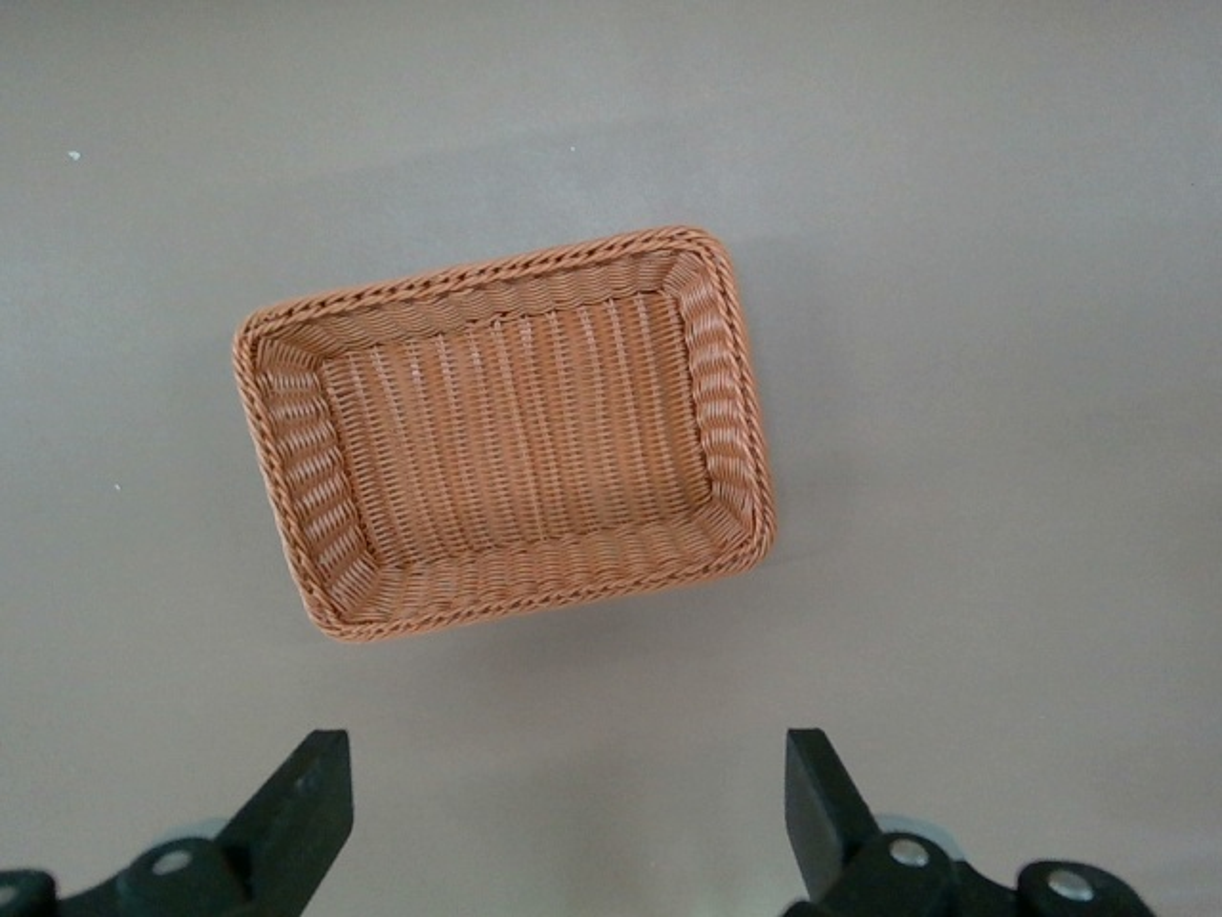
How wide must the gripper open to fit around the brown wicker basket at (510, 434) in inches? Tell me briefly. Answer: Approximately 9.4 in.
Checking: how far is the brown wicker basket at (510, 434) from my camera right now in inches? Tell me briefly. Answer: About 22.1 in.
